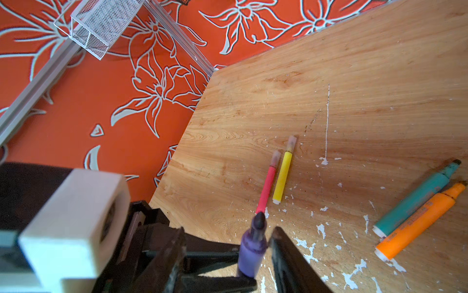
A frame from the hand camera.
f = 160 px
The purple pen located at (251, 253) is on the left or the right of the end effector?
right
